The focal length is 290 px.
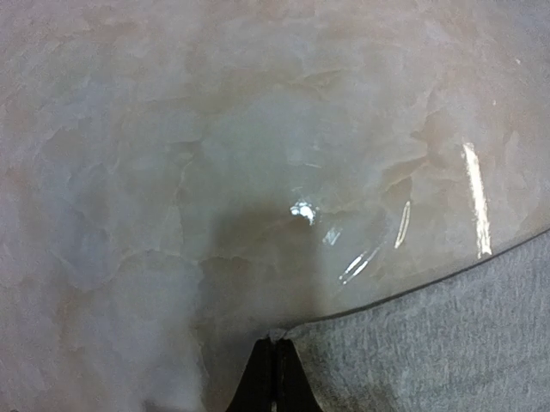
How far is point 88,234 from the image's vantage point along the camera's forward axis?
105mm

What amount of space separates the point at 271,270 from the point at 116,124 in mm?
88

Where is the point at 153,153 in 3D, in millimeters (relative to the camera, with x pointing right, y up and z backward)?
(-47, 19, -107)

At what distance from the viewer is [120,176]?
10.7 centimetres

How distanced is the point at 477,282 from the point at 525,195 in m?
0.05

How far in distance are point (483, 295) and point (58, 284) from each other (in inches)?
7.12

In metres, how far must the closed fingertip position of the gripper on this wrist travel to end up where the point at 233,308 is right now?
0.02

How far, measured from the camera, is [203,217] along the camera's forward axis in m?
0.10

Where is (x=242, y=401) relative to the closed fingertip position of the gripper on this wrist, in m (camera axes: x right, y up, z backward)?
(-0.007, 0.005, 0.034)

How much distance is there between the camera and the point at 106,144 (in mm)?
109

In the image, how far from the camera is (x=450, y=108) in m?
0.10

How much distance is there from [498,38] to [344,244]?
0.14 m

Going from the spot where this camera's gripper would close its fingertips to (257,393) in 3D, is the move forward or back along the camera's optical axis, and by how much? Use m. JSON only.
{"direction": "back", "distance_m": 0.031}

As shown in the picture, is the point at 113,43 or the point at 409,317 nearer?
the point at 409,317

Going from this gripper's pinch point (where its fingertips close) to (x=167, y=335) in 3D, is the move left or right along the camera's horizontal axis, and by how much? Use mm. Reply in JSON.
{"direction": "left", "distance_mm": 41}

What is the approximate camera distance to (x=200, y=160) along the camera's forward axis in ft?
0.35

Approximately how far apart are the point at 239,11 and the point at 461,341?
0.17 m

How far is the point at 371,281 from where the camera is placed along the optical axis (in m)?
0.10

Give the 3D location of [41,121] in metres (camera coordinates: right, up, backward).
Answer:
(-0.118, 0.041, -0.113)

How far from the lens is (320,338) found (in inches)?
3.77

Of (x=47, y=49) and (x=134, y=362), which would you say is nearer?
(x=134, y=362)

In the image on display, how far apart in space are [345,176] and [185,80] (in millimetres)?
75

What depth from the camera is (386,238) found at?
0.10 m

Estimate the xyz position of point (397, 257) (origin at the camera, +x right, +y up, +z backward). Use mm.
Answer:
(46, -21, -99)
